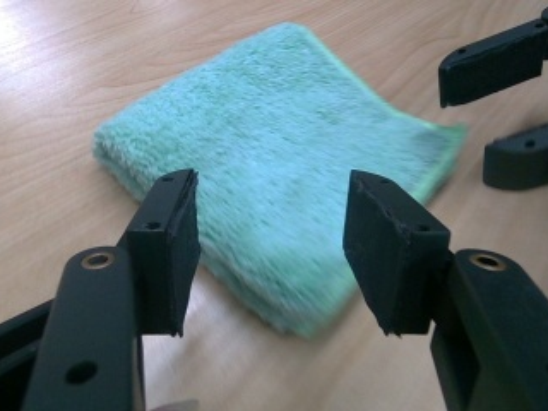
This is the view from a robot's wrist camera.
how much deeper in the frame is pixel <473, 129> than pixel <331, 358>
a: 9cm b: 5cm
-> a
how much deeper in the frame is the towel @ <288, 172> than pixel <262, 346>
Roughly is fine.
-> 2cm.
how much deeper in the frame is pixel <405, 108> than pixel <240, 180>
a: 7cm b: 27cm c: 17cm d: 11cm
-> a
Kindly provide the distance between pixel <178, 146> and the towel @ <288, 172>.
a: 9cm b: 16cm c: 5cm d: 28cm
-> c
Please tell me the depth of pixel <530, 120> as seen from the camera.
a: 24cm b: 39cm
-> a
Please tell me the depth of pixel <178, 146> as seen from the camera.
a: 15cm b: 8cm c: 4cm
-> a
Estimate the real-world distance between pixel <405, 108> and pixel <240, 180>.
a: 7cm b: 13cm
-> b
